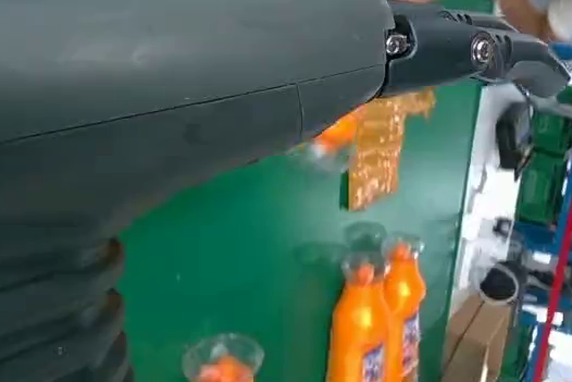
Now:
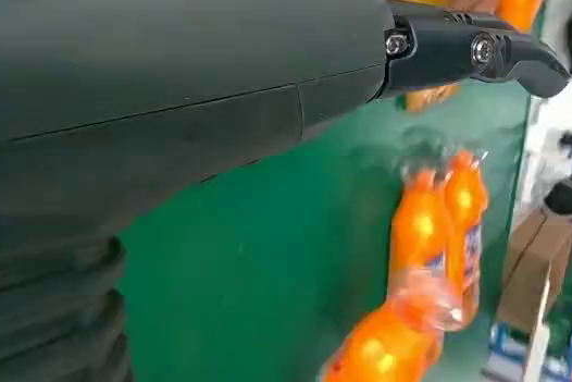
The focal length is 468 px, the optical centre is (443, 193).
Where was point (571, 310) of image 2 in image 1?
out of view
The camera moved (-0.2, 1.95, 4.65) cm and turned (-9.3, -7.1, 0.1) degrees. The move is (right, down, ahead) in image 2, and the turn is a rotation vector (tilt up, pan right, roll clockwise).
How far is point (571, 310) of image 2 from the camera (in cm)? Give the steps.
Match in image 1: out of view, so can't triangulate
Estimated depth ≈ 300.0 cm
